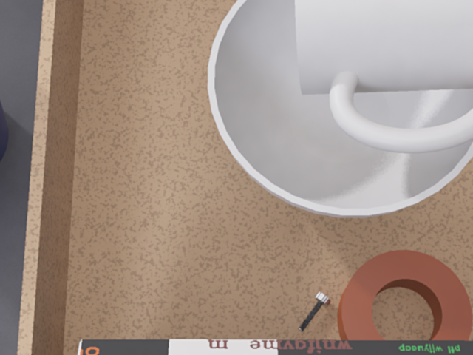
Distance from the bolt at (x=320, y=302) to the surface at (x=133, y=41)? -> Roughly 166 millimeters
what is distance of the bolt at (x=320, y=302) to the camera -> Roughly 447 millimeters
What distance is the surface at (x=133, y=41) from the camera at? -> Roughly 494 millimeters
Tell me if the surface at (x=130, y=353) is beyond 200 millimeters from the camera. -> Yes
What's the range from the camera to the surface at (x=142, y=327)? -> Roughly 447 millimeters
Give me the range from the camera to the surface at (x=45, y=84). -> Roughly 408 millimeters
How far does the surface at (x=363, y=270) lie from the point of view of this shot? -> Roughly 437 millimeters
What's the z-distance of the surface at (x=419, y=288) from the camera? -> Roughly 445 millimeters
